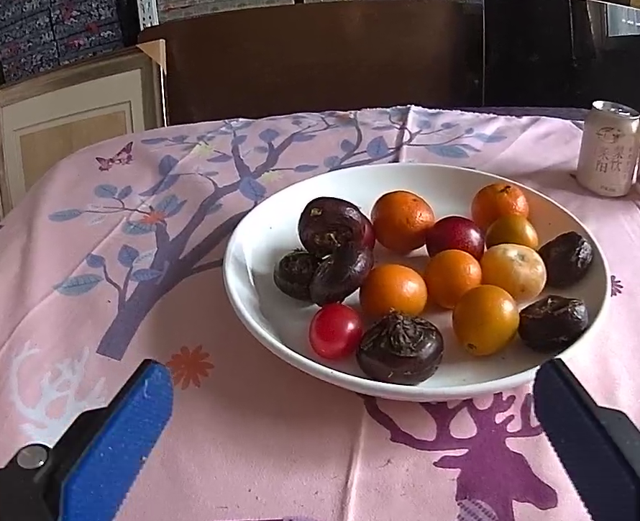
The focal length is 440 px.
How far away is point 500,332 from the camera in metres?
0.217

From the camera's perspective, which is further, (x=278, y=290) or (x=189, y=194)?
(x=189, y=194)

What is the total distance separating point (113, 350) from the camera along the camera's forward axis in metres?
0.266

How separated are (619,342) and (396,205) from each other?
0.594 feet

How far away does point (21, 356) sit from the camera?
25.3cm

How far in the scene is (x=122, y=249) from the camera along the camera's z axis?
36.5 centimetres

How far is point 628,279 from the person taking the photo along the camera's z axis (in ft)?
0.919

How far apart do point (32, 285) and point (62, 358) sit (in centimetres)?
10.0

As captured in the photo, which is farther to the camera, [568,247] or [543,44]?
[543,44]

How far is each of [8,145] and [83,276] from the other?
1.141 m

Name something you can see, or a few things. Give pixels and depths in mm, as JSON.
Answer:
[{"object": "pale yellow fruit", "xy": [512, 272], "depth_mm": 248}]

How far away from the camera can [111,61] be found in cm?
103.4

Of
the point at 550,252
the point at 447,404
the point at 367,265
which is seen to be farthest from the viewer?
the point at 550,252

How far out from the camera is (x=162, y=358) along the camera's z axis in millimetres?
261

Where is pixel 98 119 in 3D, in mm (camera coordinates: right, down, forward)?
(-628, -387, 1088)

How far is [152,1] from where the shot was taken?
3.353ft

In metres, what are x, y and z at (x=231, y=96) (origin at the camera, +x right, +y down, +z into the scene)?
(-0.245, -0.439, 1.125)

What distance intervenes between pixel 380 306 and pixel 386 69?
1006mm
